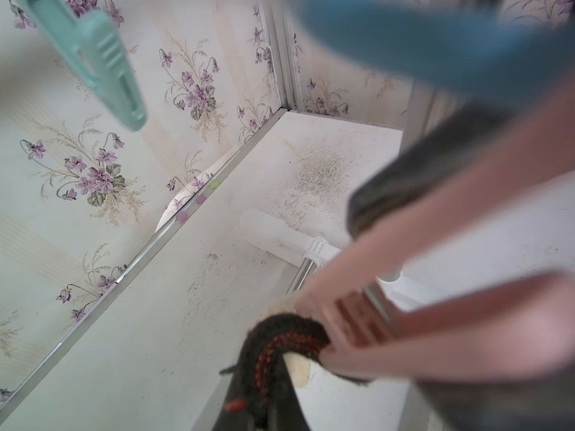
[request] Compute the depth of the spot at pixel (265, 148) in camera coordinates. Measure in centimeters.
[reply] 50.1
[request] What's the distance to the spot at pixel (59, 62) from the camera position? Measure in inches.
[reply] 10.3
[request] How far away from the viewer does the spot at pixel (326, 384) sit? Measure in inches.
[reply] 9.9
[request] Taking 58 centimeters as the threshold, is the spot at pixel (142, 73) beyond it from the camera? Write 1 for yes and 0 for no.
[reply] 0
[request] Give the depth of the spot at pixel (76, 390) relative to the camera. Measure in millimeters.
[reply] 284
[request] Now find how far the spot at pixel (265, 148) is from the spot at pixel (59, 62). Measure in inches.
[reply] 13.1
